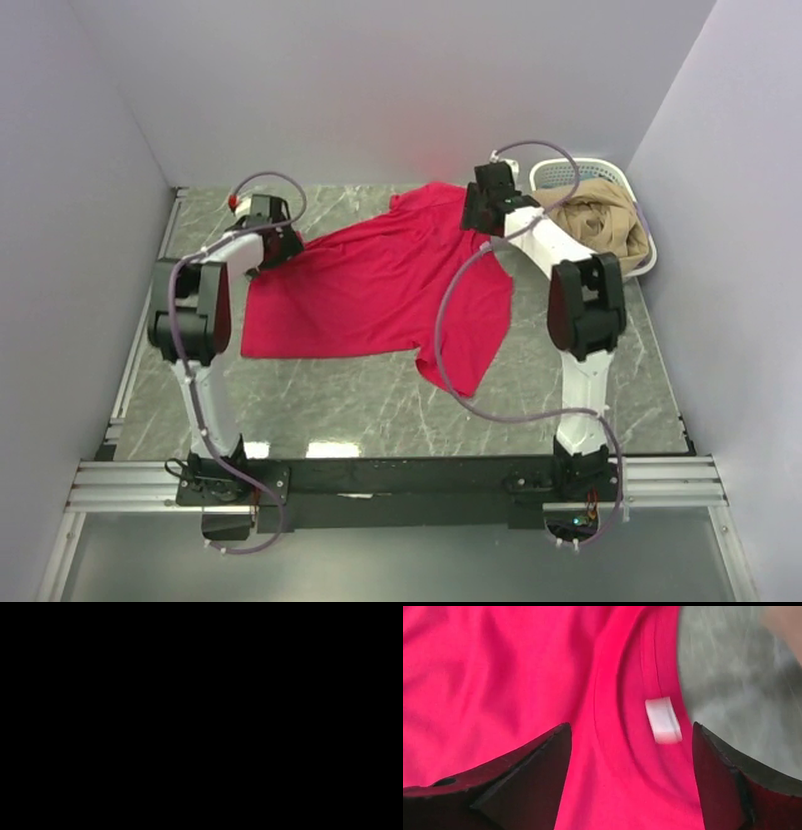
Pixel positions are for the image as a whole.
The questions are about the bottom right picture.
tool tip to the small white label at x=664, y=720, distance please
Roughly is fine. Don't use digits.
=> seven centimetres
